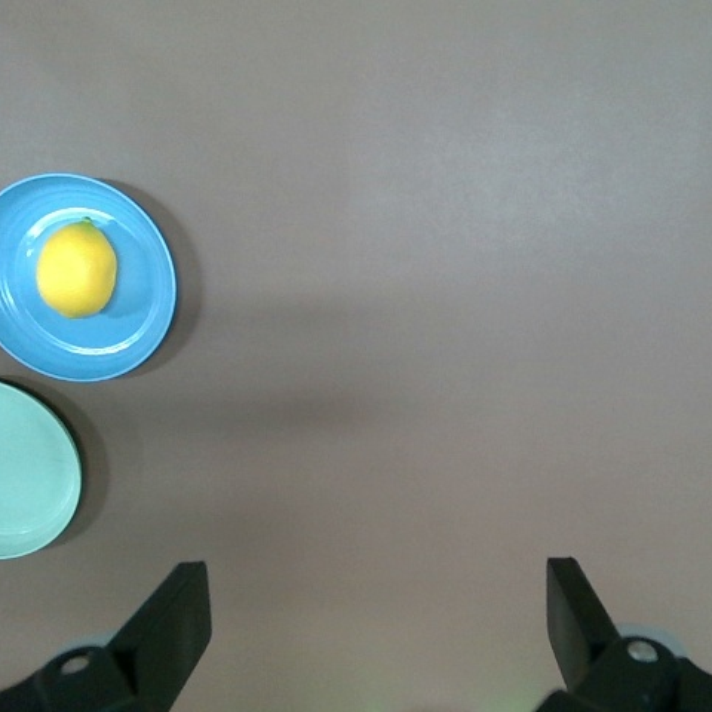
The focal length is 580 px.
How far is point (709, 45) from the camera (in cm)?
53.0
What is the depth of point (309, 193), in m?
0.558
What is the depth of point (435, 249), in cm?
56.8
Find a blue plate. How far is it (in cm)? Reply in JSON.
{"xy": [98, 347], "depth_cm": 57.5}
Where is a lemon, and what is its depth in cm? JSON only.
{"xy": [76, 275], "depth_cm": 50.7}
